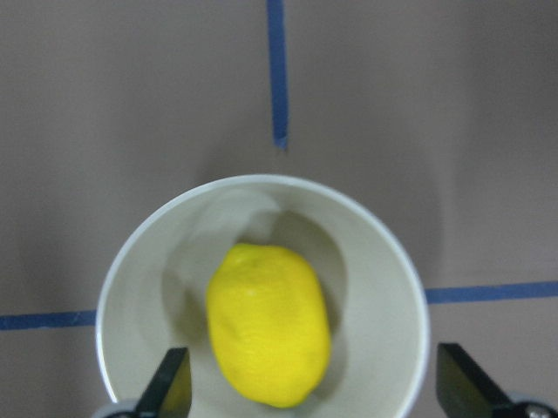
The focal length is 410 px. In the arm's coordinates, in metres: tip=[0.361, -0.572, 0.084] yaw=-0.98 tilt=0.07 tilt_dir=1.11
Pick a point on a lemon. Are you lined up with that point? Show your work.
Lemon: at (264, 302)
Going straight down, the gripper lands at: (308, 324)
Error right in the picture: about -0.020 m
Error up in the picture: about 0.012 m
Picture right, in the arm's axes = (cos(yaw), sin(yaw)) = (cos(-0.98), sin(-0.98)) = (0.557, -0.830)
Picture up, in the arm's axes = (-sin(yaw), cos(yaw)) = (0.830, 0.557)
Move = error right * picture right + error up * picture up = -0.020 * (0.557, -0.830) + 0.012 * (0.830, 0.557) = (-0.001, 0.023) m
Target = tip + move = (0.361, -0.572) + (-0.001, 0.023) = (0.360, -0.549) m
Distance to move = sqrt((-0.001)^2 + 0.023^2) = 0.023 m
Lined up (within 0.02 m)? 0.023 >= 0.02, so no
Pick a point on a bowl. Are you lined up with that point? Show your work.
Bowl: at (152, 300)
Going straight down, the gripper lands at: (308, 324)
Error right in the picture: about -0.084 m
Error up in the picture: about 0.006 m
Picture right, in the arm's axes = (cos(yaw), sin(yaw)) = (cos(-0.98), sin(-0.98)) = (0.557, -0.830)
Picture up, in the arm's axes = (-sin(yaw), cos(yaw)) = (0.830, 0.557)
Move = error right * picture right + error up * picture up = -0.084 * (0.557, -0.830) + 0.006 * (0.830, 0.557) = (-0.042, 0.073) m
Target = tip + move = (0.361, -0.572) + (-0.042, 0.073) = (0.319, -0.499) m
Distance to move = sqrt((-0.042)^2 + 0.073^2) = 0.084 m
Lined up (within 0.02 m)? 0.084 >= 0.02, so no
